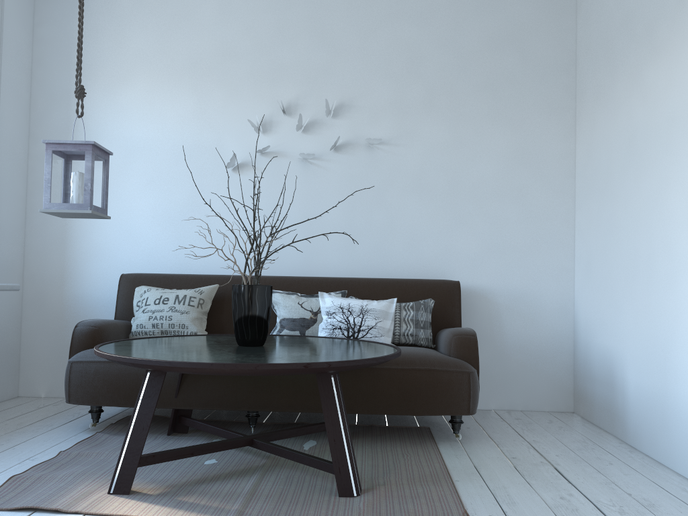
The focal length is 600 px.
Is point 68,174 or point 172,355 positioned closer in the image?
point 172,355

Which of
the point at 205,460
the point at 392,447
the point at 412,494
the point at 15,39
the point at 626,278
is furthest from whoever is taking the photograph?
the point at 15,39

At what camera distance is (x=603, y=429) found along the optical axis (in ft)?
11.0

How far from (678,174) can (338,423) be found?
182cm

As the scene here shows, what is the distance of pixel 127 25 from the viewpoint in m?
4.04

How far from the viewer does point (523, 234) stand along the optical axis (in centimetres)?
389

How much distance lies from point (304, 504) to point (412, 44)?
3.05 metres

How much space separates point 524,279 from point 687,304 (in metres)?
1.40

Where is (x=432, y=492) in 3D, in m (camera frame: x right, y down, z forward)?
(0.33, 0.83, 2.22)

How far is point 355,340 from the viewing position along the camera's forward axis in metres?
3.06

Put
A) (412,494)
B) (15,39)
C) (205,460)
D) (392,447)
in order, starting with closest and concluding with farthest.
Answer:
(412,494)
(205,460)
(392,447)
(15,39)

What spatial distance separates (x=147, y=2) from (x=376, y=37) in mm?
1574

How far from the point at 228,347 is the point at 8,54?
2656 mm

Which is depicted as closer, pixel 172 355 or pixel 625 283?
pixel 172 355

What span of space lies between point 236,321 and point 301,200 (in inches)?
60.3

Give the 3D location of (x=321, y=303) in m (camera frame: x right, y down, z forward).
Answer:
(-0.13, 0.20, 3.42)

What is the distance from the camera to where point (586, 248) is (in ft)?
12.0

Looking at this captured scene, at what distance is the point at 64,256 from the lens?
399cm

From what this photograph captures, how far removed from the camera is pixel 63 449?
2725 millimetres

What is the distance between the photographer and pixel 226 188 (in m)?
3.97

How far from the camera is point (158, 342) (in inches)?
106

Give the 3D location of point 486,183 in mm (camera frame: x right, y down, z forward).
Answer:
(933, -564, 3913)

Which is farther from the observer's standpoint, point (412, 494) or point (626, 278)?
point (626, 278)
